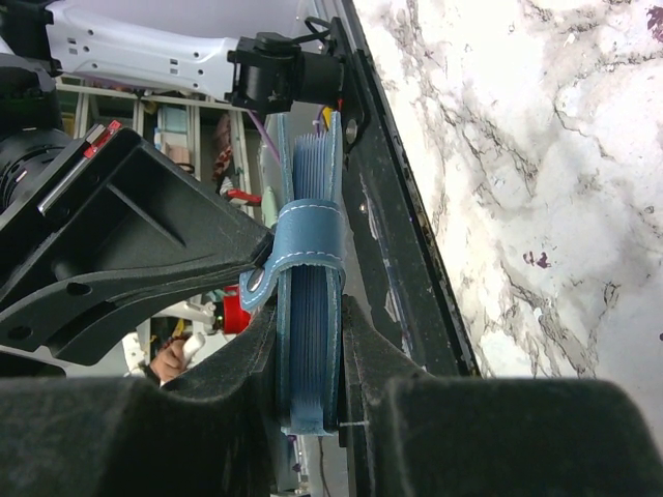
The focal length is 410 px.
Q: Does the surface at (151, 49) appear closer to the camera than the surface at (632, 316) in this picture? Return JSON.
A: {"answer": false}
Q: In this image, is the surface at (207, 405) over 3.9 cm away from the camera? Return JSON.
A: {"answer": true}
Q: I want the one farther from the camera, the surface at (239, 106) or the surface at (233, 432). Return JSON.
A: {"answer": "surface at (239, 106)"}
Q: Give the range difference of the surface at (134, 115) relative to the surface at (53, 133). Measure in centimetres. Return JSON.
A: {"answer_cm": 230.3}
